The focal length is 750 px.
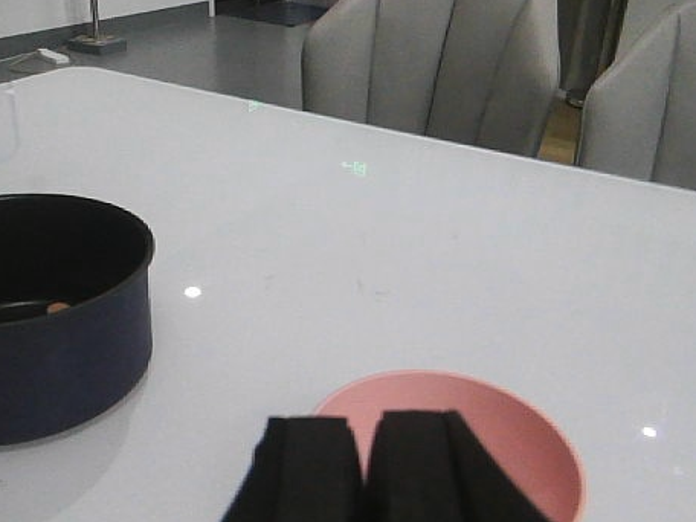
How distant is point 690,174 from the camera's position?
48.53 inches

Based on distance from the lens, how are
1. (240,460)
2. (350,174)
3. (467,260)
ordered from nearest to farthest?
(240,460) → (467,260) → (350,174)

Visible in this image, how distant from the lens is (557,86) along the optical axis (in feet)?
4.088

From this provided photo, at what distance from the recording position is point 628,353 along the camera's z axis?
0.549 metres

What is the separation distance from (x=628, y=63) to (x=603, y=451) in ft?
2.934

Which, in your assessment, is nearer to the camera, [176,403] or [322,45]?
[176,403]

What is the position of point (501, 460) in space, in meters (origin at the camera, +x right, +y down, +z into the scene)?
(0.082, 0.107, 0.404)

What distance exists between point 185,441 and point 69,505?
71mm

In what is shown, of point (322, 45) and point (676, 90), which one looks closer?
point (676, 90)

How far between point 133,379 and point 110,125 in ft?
1.750

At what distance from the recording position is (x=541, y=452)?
0.391 meters

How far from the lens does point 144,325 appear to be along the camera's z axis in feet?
1.548

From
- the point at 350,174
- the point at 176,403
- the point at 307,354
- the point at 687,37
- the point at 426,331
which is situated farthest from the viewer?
the point at 687,37

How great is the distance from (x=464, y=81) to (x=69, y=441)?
111.2 centimetres

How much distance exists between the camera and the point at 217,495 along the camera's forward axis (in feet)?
1.321

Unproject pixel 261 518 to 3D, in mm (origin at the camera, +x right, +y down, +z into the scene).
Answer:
(-10, 29, 86)

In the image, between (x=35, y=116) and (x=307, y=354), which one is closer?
(x=307, y=354)

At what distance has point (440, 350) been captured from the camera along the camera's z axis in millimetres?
536

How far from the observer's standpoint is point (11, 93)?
39.44 inches

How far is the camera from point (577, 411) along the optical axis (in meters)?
0.486

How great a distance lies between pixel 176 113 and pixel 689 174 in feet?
2.688

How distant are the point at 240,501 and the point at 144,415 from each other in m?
0.387

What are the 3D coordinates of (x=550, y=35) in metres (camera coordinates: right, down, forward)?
(0.338, -0.376, 1.267)
